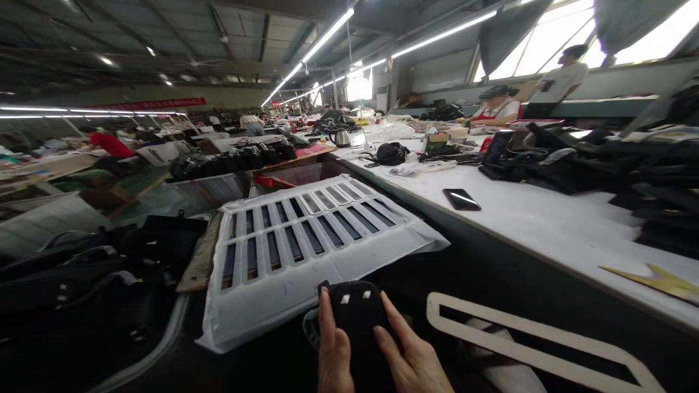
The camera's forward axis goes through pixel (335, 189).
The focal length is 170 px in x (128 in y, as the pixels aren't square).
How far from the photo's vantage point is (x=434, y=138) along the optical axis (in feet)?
3.46

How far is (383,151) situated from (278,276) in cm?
97.8

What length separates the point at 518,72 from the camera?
10.085ft

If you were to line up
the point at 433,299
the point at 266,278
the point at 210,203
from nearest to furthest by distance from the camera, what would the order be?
1. the point at 433,299
2. the point at 266,278
3. the point at 210,203

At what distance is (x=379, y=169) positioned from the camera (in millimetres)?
976

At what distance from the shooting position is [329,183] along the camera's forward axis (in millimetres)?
1056

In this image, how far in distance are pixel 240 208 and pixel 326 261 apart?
2.048 ft

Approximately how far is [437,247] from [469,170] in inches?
23.29

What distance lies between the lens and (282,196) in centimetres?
97.1

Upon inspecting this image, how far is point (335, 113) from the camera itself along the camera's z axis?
101.09 inches

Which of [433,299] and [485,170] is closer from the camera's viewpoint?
[433,299]

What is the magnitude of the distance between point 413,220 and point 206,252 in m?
0.86

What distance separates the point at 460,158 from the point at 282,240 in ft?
3.53

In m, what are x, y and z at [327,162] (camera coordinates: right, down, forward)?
(-0.075, -0.350, 1.634)

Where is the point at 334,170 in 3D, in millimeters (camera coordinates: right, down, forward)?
(-14, -239, 1604)

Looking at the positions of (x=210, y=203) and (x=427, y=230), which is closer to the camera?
(x=427, y=230)

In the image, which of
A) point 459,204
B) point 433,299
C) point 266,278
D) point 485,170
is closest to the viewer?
point 433,299

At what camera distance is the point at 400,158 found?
98.5cm

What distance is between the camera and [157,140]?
18.640ft

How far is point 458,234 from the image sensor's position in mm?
606

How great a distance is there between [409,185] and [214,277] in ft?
2.83

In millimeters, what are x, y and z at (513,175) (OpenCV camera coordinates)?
(766, -83, 730)
